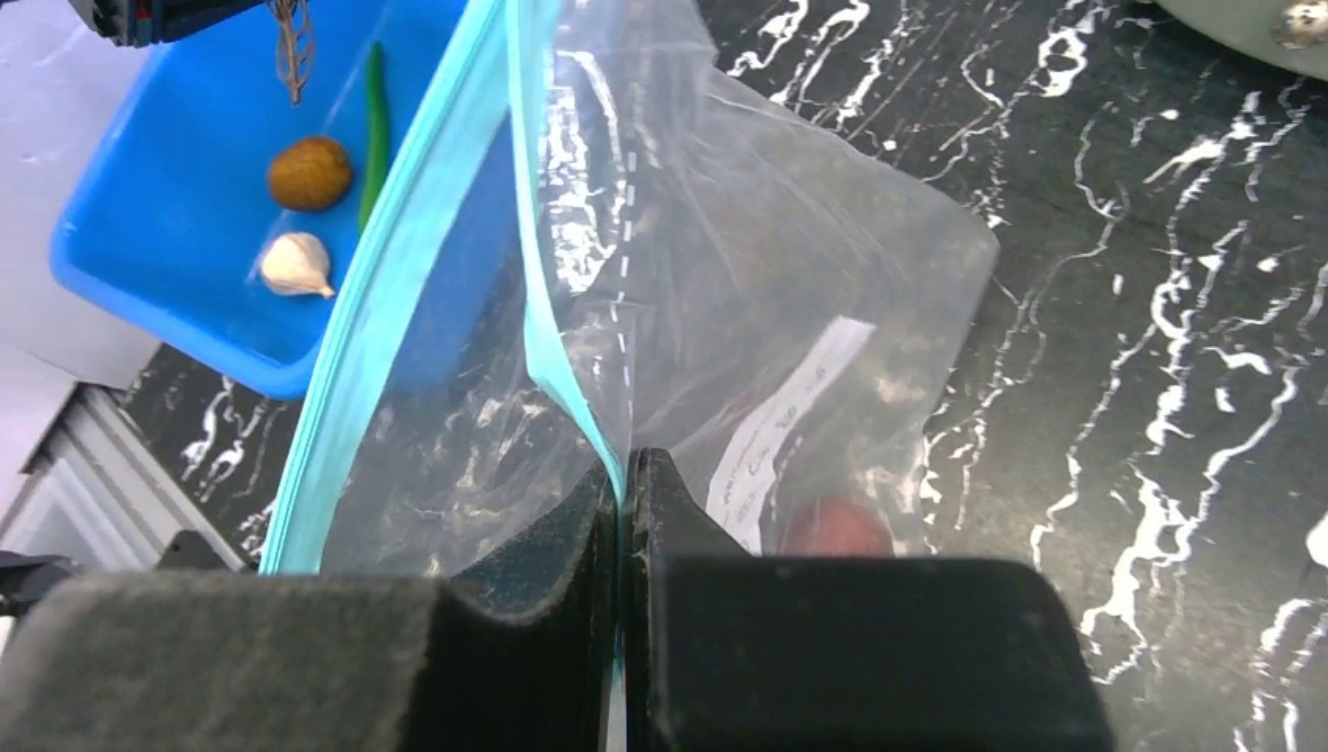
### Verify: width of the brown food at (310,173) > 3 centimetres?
Yes

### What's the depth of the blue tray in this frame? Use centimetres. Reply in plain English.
That's 50.4 centimetres.

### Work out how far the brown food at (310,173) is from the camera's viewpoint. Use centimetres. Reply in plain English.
Looks like 51.4 centimetres.

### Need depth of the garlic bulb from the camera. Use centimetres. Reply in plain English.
It's roughly 49.7 centimetres from the lens.

